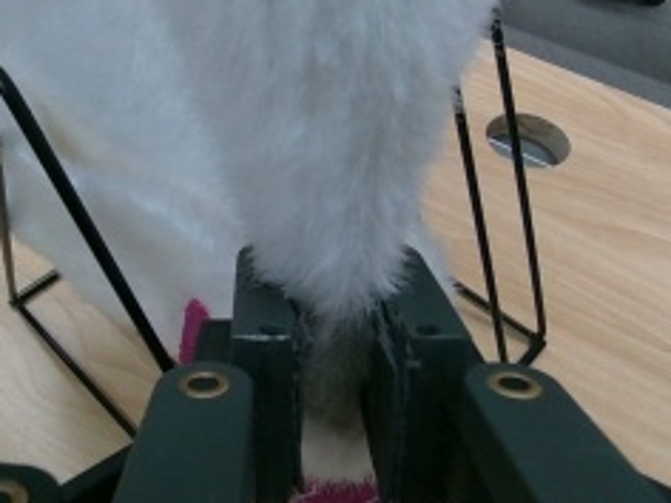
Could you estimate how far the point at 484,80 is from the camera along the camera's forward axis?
418 millimetres

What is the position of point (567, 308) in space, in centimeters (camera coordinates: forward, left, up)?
(30.8, -11.0, -2.7)

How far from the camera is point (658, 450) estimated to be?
0.27 m

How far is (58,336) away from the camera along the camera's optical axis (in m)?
0.27

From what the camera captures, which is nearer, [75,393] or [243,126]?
[243,126]

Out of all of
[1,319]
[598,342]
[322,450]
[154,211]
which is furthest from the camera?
[598,342]

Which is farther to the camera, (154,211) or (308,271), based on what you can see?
(154,211)

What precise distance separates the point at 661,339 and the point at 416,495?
260mm

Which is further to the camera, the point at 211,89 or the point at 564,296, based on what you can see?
the point at 564,296

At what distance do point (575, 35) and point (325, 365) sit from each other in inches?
65.62

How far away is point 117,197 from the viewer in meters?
0.15

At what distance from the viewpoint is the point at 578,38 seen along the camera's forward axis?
1549 millimetres

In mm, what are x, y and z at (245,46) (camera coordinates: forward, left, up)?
(77, 11, 26)

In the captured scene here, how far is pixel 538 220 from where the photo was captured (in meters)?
0.34

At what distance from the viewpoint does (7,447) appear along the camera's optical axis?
237mm

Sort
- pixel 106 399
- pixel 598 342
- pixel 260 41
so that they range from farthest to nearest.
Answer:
pixel 598 342, pixel 106 399, pixel 260 41

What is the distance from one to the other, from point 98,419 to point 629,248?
27.4 centimetres

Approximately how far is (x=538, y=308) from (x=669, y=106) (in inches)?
52.45

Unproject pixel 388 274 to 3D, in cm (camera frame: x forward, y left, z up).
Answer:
(9.1, -0.7, -0.3)

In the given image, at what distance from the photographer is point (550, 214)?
0.35 metres

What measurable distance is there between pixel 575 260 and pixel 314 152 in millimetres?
276

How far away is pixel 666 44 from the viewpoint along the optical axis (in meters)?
1.56

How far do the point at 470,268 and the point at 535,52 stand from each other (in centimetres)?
134.1
